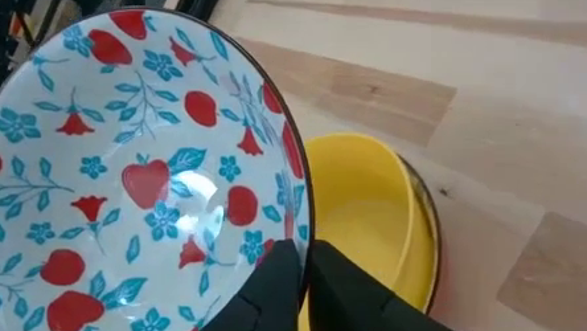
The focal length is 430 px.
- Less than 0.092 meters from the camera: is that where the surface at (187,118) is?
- Nope.
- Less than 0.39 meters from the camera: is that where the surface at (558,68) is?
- Yep.
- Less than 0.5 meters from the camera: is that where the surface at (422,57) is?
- Yep.
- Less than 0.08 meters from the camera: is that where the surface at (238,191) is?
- Nope.
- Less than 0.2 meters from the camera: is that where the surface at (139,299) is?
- Yep.
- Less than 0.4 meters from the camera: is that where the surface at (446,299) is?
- Yep.
